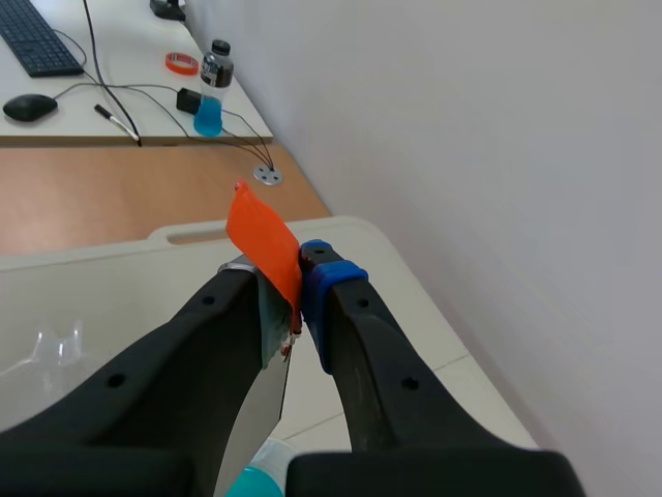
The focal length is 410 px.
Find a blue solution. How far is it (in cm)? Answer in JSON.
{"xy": [208, 123], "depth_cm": 98.2}
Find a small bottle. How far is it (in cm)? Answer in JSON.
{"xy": [217, 71], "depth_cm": 87.9}
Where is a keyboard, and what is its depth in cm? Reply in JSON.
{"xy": [42, 54], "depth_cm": 94.1}
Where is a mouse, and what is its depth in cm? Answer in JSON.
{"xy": [26, 108], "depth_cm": 80.1}
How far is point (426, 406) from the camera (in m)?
0.062
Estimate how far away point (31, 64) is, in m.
0.907
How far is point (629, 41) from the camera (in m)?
0.467
